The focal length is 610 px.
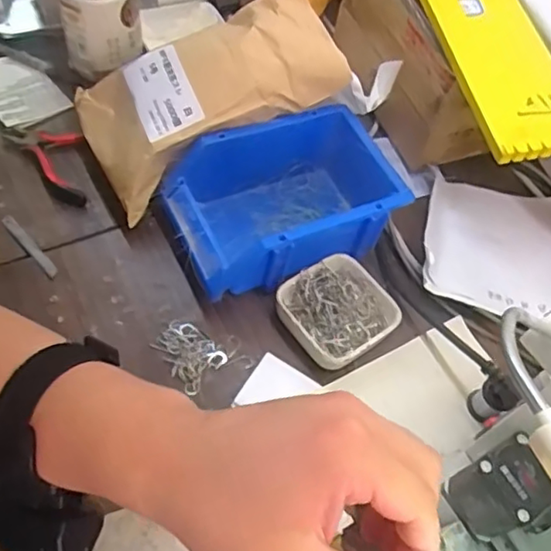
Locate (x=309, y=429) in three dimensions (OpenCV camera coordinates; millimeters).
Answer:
(14, 64, 253)

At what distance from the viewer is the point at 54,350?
316 millimetres

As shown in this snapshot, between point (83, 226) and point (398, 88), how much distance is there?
32.2 centimetres

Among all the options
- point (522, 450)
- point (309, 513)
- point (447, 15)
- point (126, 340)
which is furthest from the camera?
point (447, 15)

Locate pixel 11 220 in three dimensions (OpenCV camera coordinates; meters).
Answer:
(-0.229, -0.047, 0.528)

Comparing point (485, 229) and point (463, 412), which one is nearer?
point (463, 412)

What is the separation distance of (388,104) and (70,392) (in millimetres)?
435

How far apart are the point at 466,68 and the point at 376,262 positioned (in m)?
0.185

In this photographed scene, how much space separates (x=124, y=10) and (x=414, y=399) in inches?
17.36

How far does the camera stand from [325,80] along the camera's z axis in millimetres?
520

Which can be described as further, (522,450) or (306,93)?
(306,93)

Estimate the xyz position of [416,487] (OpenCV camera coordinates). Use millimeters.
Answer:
(59, 89, 255)

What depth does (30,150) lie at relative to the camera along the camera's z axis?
1.857 ft

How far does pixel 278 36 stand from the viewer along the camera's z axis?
0.496 m

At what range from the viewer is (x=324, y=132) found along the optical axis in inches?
21.45

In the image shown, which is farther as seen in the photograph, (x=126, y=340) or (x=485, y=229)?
(x=485, y=229)

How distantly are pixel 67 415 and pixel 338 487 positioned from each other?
0.131m

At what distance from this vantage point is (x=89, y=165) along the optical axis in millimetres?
579

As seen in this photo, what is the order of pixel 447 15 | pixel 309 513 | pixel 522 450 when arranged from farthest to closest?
1. pixel 447 15
2. pixel 522 450
3. pixel 309 513

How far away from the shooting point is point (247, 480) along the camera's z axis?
0.816 feet

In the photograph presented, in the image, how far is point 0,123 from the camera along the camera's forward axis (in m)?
0.586

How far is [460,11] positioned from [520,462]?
389 millimetres

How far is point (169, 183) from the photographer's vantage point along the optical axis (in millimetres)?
518
